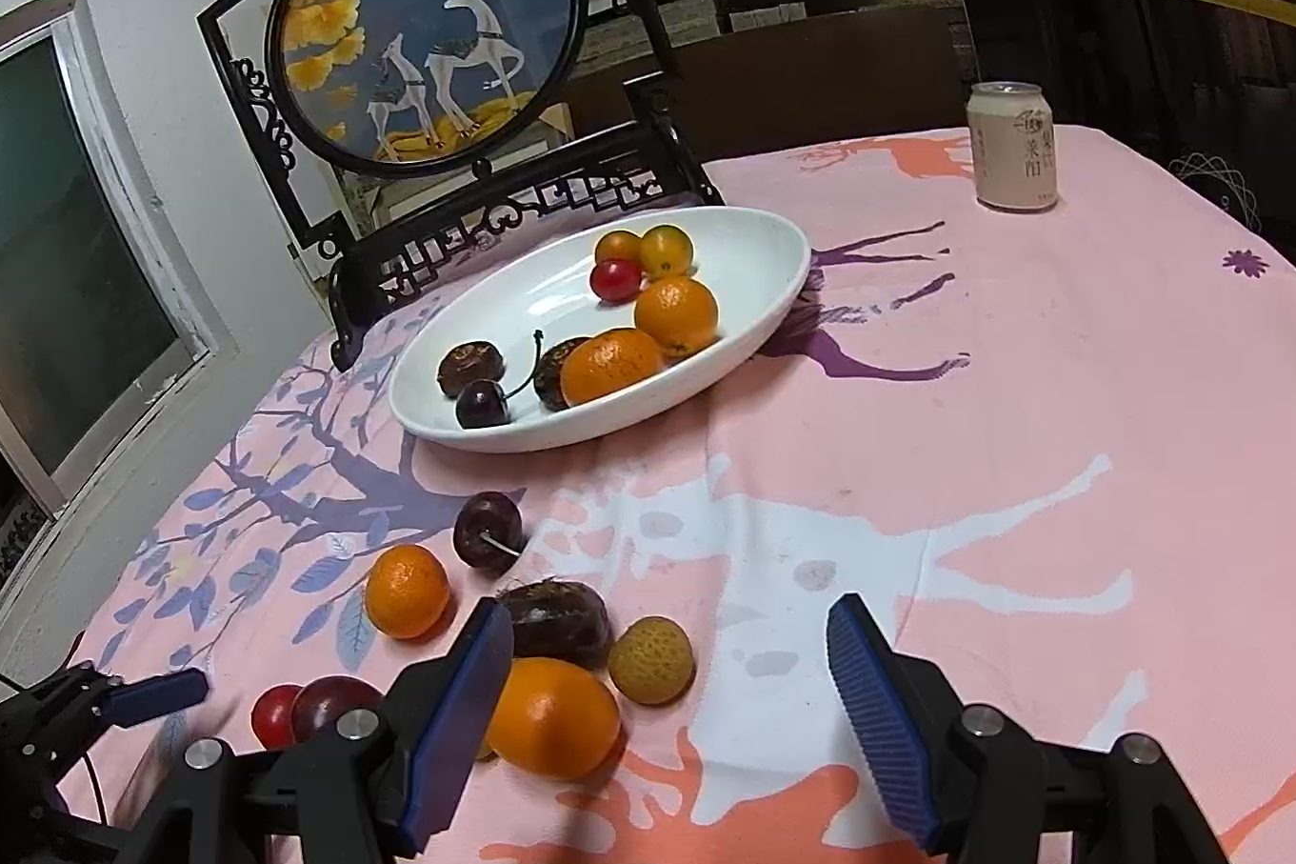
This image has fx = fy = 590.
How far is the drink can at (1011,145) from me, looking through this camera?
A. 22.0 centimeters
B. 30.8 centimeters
B
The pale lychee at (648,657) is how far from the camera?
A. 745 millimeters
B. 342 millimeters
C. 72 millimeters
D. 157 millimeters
D
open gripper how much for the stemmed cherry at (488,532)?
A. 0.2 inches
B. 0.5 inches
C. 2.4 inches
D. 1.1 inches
D
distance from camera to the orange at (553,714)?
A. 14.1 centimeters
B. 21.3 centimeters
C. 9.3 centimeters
A
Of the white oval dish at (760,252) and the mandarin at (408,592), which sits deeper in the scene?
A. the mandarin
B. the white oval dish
B
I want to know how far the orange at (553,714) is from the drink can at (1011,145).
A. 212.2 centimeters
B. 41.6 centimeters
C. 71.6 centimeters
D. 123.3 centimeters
B
